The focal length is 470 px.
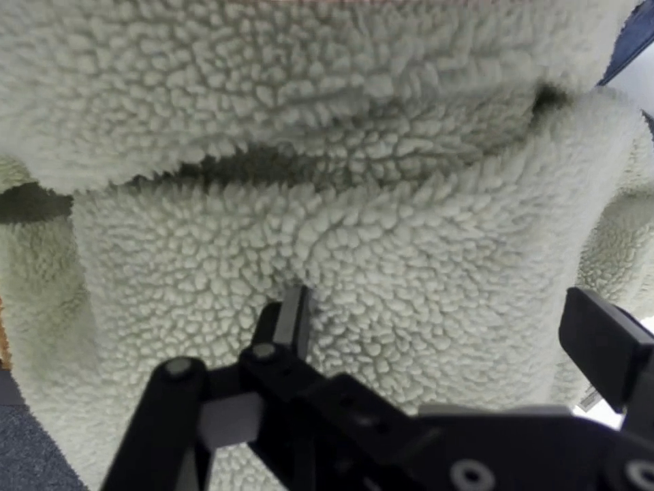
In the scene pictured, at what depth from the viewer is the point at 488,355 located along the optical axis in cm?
16.5

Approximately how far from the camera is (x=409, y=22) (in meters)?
0.120

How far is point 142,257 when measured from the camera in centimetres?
16.4

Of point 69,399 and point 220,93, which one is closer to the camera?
point 220,93

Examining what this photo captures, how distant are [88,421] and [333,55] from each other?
0.631 feet

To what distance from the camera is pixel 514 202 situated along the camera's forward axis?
5.52 inches

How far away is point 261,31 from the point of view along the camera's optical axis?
0.124 m

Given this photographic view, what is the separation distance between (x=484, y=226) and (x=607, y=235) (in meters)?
0.254

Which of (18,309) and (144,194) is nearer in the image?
(144,194)

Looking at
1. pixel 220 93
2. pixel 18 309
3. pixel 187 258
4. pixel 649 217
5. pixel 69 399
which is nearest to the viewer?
pixel 220 93

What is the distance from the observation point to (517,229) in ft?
0.476

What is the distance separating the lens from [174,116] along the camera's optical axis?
136 mm

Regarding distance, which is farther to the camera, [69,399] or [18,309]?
[18,309]

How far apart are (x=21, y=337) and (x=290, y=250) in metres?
0.190

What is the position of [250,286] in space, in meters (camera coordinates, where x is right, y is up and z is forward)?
(-0.025, -0.014, 0.155)

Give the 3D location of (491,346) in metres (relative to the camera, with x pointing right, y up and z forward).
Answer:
(0.058, -0.036, 0.164)

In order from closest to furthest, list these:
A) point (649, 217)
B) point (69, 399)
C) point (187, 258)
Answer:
point (187, 258), point (69, 399), point (649, 217)

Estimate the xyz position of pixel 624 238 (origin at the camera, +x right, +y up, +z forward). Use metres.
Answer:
(0.216, 0.005, 0.332)

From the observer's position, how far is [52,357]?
0.751 feet

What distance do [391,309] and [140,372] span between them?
0.336ft

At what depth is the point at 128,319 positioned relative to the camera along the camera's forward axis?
0.585ft

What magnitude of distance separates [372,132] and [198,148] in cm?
5.2

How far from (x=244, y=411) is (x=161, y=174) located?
8.5cm
